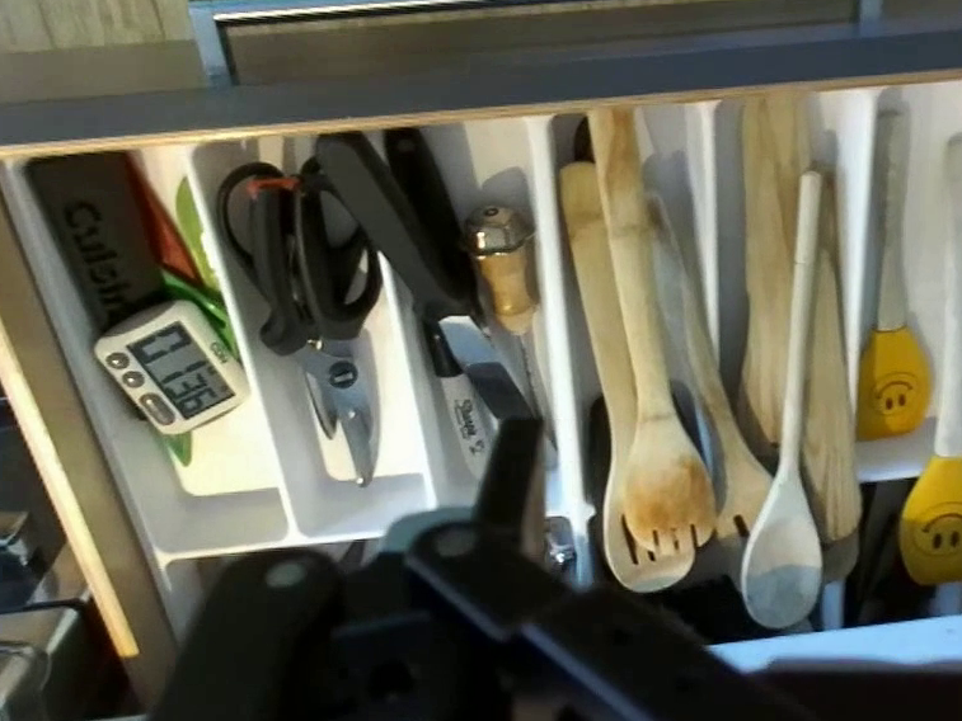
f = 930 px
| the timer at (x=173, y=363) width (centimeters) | 6.4 |
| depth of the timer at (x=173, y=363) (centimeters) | 56.2 |
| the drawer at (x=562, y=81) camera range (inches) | 16.8 |
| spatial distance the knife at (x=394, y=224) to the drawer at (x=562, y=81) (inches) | 5.1 |
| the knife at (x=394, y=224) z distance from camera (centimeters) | 49.9 |
